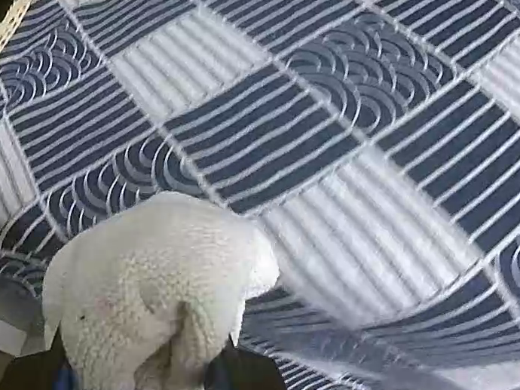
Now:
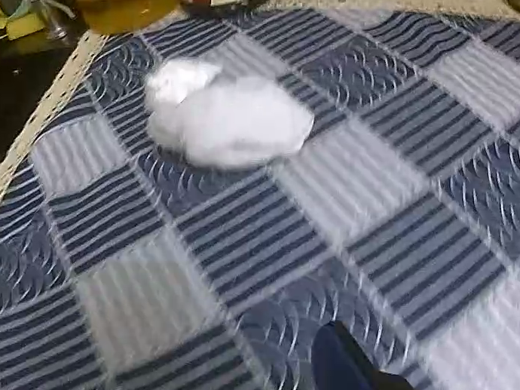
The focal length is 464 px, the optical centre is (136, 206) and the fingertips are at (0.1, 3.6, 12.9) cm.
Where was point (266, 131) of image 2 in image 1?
out of view
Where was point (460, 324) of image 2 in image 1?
[497, 57]
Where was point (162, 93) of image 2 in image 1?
out of view
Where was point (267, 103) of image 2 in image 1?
out of view
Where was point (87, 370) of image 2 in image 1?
[133, 127]
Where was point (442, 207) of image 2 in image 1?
out of view
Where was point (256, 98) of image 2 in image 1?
out of view
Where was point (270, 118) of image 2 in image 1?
out of view
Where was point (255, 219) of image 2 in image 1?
out of view
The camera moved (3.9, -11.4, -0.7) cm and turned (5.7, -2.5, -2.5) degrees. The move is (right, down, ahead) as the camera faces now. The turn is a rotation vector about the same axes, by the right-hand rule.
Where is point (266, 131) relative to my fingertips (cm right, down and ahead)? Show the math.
Same point in image 1: out of view, so can't triangulate
Depth by eye ≈ 27.1 cm
Right of the camera ≈ 7.9 cm
Down from the camera ≈ -4.5 cm
From the fingertips = (right, down, depth) - fingertips = (7.9, -4.5, 27.1) - (0.1, 3.6, 12.9) = (7.8, -8.1, 14.2) cm
Between the fingers? no
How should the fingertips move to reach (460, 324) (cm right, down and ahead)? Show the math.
Same point in image 1: (497, 57)
Lens distortion: too large to triangulate
Depth by eye ≈ 18.8 cm
Right of the camera ≈ 16.5 cm
Down from the camera ≈ 6.0 cm
From the fingertips = (right, down, depth) - fingertips = (16.5, 6.0, 18.8) - (0.1, 3.6, 12.9) = (16.4, 2.4, 5.9) cm
Between the fingers? no
